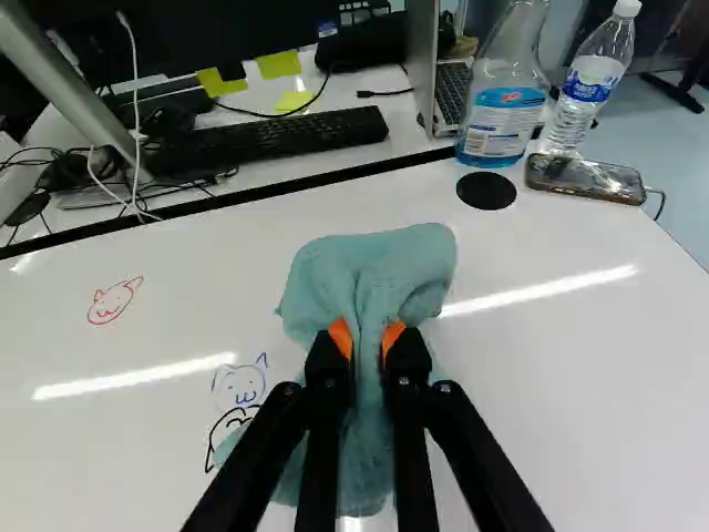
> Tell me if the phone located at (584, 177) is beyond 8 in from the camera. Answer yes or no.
Yes.
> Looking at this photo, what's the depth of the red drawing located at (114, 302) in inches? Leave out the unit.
14
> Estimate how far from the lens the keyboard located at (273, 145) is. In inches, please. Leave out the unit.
19
